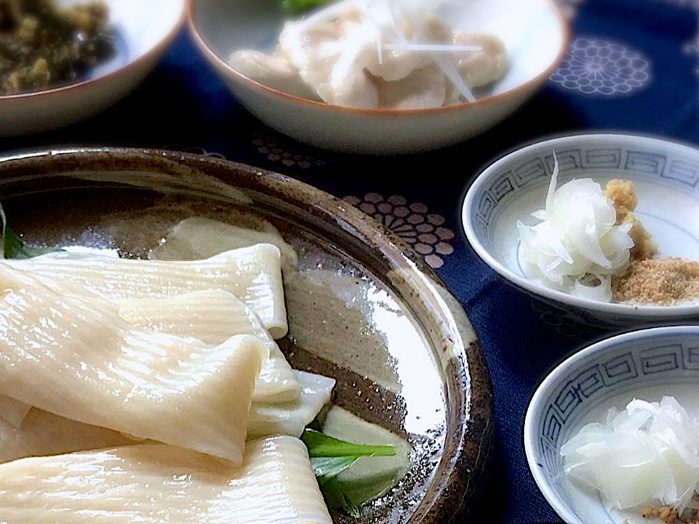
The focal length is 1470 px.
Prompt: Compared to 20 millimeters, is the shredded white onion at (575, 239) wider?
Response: Yes

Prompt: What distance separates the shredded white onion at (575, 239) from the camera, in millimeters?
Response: 435

